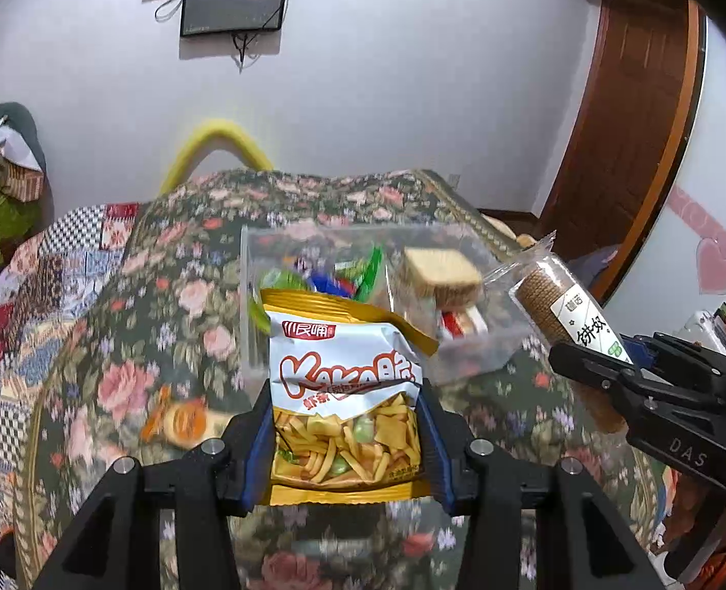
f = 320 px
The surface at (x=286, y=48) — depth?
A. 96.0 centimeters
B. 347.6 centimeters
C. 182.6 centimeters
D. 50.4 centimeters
A

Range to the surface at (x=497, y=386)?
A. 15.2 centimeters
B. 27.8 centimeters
B

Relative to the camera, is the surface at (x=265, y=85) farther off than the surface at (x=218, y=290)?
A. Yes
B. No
A

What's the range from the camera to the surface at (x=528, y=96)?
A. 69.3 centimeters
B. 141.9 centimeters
B

